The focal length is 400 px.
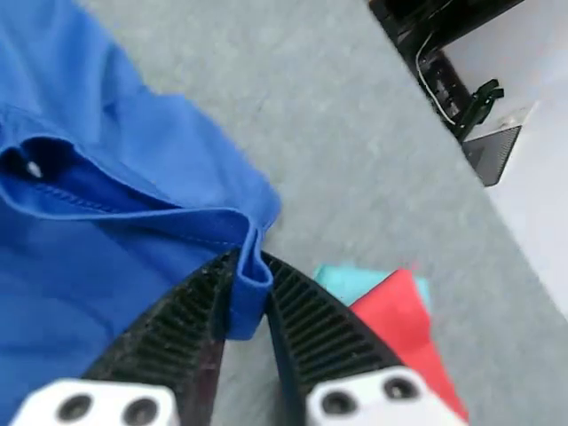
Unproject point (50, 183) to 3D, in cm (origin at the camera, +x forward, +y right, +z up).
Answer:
(21.2, -12.0, 1.3)

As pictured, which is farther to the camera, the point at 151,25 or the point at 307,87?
the point at 307,87

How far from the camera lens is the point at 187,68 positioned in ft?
0.954

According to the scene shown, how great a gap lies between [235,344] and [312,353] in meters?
0.195

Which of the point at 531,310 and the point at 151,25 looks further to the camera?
the point at 531,310

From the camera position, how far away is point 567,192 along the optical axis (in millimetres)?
916

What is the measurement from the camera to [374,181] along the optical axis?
0.368 m

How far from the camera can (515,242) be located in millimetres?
469

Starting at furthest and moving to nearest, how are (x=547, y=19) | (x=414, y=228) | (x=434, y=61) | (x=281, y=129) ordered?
1. (x=434, y=61)
2. (x=547, y=19)
3. (x=414, y=228)
4. (x=281, y=129)

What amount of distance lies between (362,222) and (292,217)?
2.86 inches

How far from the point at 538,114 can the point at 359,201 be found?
103.4 cm

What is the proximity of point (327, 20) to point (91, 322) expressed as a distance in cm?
31.7

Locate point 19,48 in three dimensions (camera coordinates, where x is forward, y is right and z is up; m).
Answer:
(0.225, -0.145, 0.089)

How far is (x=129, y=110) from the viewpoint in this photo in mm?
250

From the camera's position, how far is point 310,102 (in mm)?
345

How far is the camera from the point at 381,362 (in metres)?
0.086

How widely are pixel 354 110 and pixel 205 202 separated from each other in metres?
0.189

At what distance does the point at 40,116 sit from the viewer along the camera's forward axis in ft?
0.696

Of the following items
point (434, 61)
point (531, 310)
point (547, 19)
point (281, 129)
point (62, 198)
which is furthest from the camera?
point (434, 61)

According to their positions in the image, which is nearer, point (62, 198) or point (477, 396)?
point (62, 198)

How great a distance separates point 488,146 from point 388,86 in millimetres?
944

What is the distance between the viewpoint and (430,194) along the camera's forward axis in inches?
15.94

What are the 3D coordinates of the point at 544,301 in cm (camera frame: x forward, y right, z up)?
(47.9, 31.5, -11.2)
